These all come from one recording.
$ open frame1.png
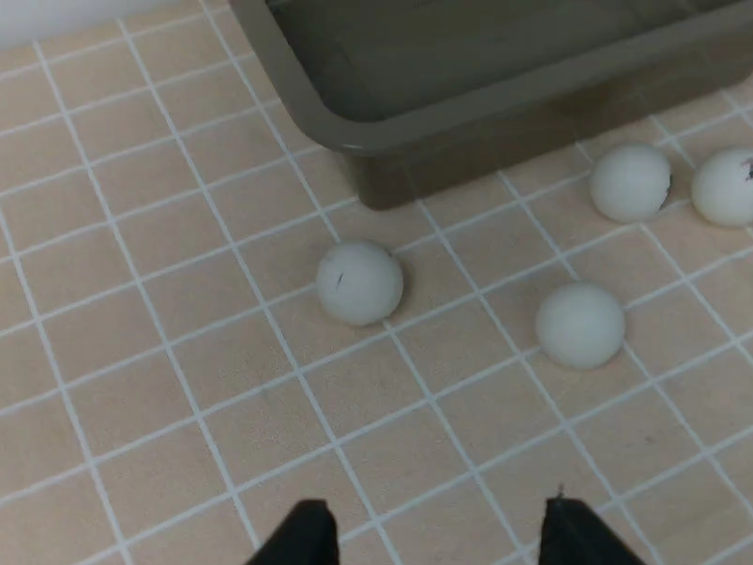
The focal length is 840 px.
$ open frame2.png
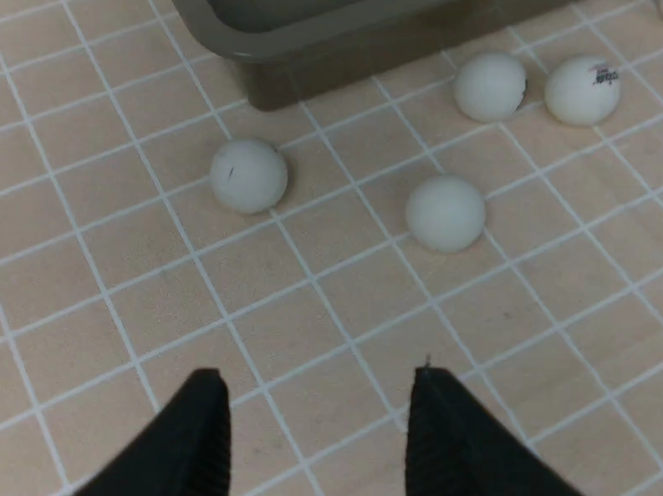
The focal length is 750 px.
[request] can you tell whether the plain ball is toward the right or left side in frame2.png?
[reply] right
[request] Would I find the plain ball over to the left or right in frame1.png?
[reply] right
